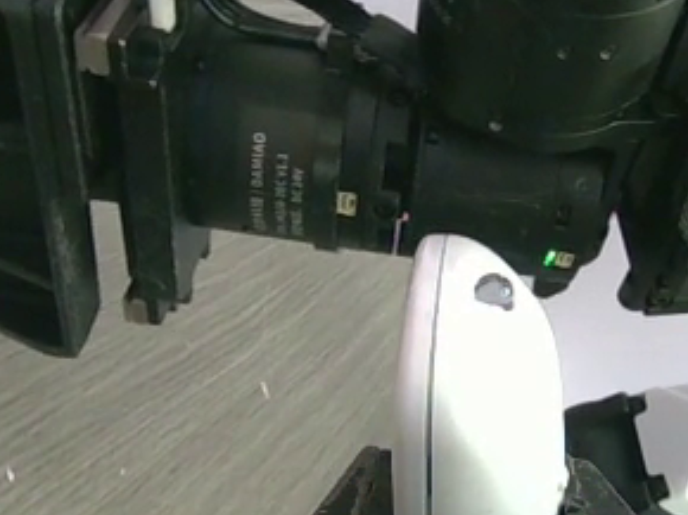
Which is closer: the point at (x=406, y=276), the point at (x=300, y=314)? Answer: The point at (x=300, y=314).
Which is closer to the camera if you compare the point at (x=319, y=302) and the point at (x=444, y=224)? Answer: The point at (x=444, y=224).
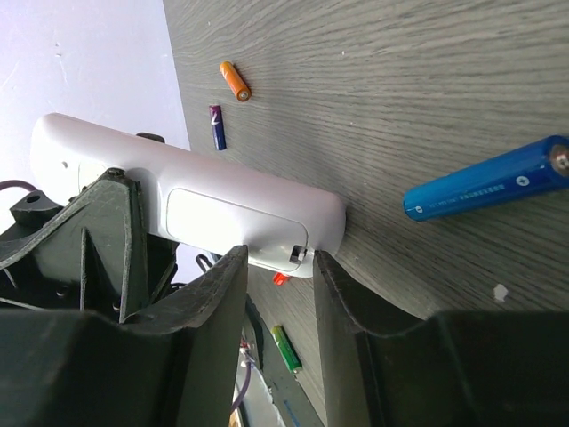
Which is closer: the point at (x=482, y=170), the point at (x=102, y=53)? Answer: The point at (x=482, y=170).
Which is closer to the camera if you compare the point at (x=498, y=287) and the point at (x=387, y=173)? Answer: The point at (x=498, y=287).
